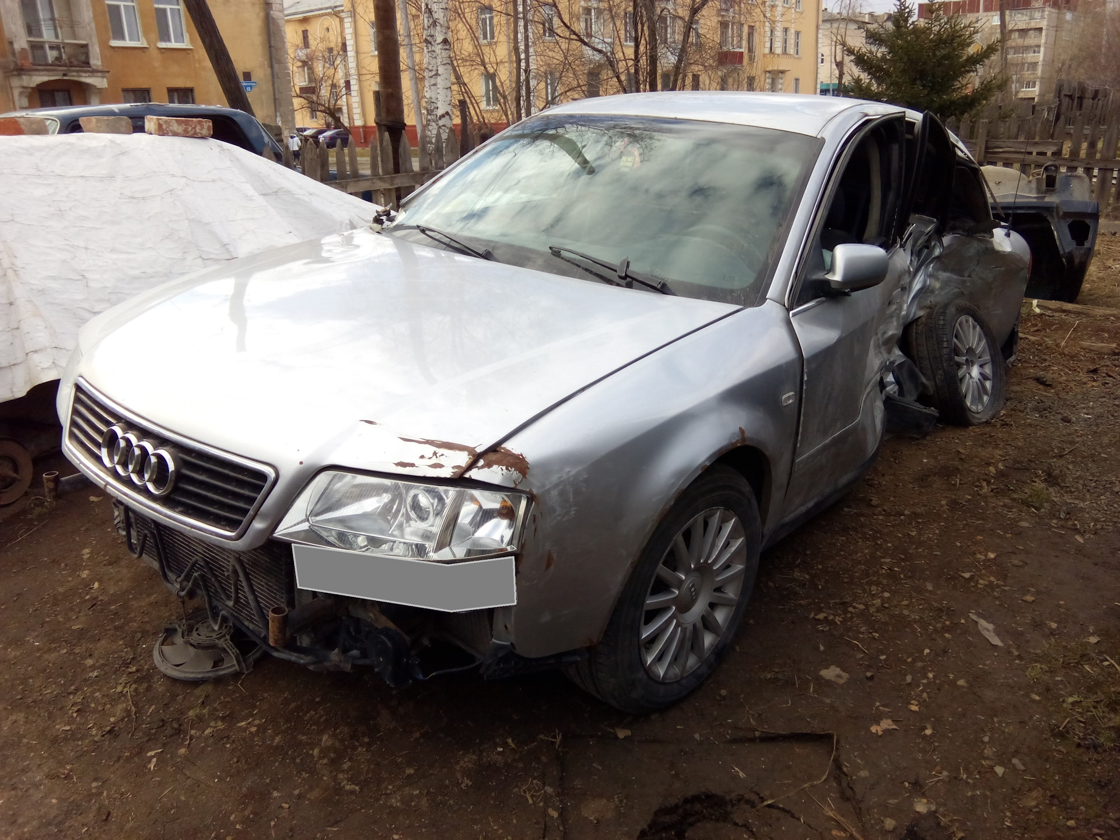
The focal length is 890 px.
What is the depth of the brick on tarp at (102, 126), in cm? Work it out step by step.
Edges: (80, 125), (132, 125)
Real size ≈ 30.7 cm
Size in the image = 132 - 80 = 52 px
Depth = focal length × real size / size in the image = 890 × 30.7 / 52 = 525.4 cm
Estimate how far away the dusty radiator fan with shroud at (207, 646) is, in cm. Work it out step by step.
Edges: (155, 665), (259, 645)
Real size ≈ 33.7 cm
Size in the image = √((259 - 155)² + (665 - 645)²) = 106 px
Depth = focal length × real size / size in the image = 890 × 33.7 / 106 = 283.0 cm
